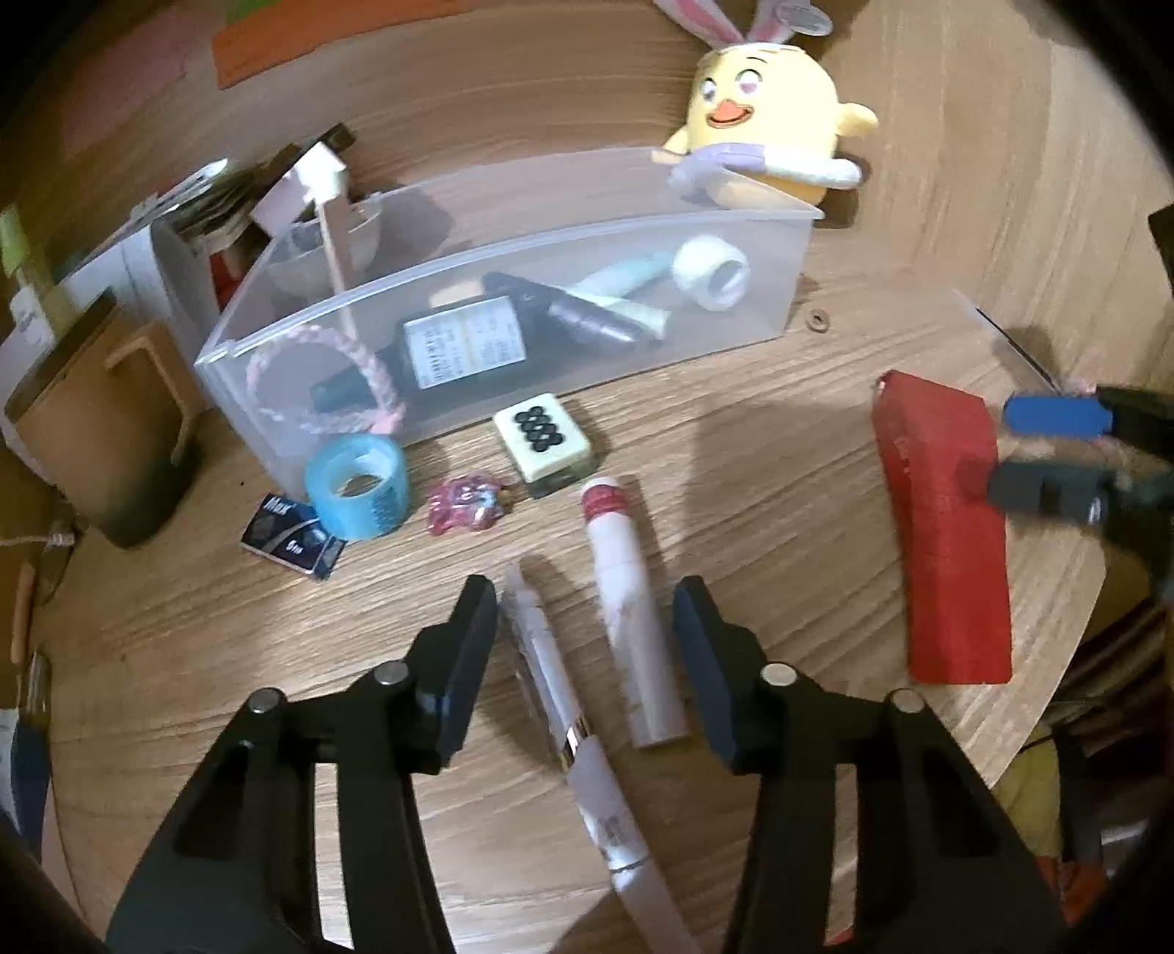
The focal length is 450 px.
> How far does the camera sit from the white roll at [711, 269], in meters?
approximately 0.169 m
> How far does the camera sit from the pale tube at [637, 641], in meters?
approximately 0.116 m
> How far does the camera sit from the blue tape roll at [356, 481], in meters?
approximately 0.171 m
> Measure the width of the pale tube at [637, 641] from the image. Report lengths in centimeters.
approximately 1.5 cm
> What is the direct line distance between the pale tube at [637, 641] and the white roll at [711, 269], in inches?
approximately 5.7 in
